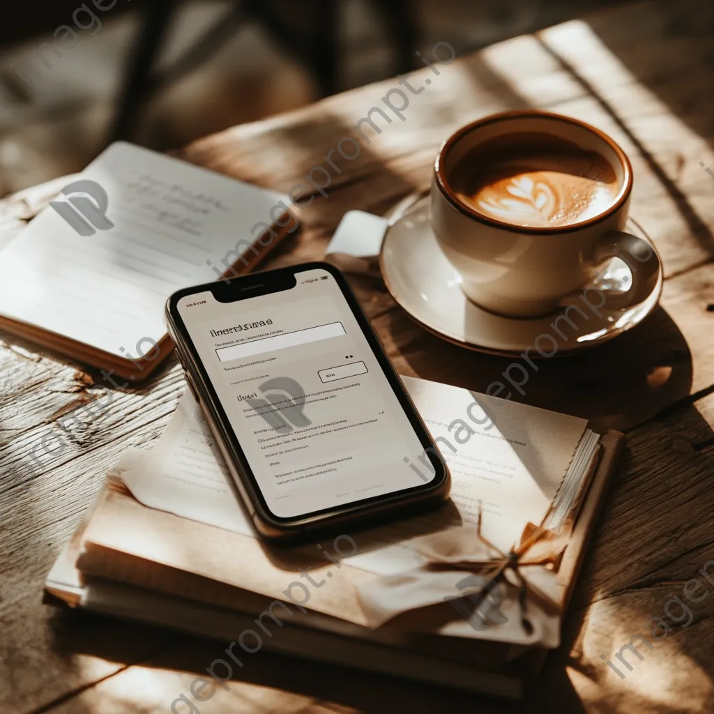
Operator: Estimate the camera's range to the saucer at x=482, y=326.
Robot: roughly 59.1 centimeters
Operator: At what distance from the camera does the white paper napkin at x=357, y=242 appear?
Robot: roughly 64.0 centimeters
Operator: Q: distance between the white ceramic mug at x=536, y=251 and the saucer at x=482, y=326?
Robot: roughly 5.5 centimeters
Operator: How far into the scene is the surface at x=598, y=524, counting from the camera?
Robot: roughly 53.0 centimeters
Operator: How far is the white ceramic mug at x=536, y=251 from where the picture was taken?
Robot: roughly 55.1 centimeters
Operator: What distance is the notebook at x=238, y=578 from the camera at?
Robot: roughly 48.4 centimeters
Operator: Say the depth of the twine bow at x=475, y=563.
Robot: roughly 48.8 centimeters
